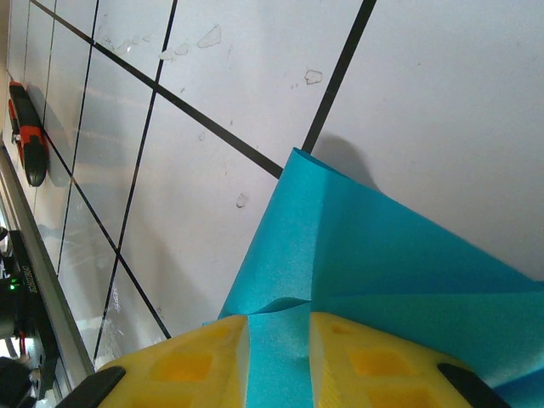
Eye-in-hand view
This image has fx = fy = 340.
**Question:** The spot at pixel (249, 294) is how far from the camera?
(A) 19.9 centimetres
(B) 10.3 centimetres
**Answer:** B

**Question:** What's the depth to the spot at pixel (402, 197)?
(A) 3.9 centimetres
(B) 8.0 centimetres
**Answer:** B

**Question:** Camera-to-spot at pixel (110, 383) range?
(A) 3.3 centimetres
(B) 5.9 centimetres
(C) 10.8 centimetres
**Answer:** B

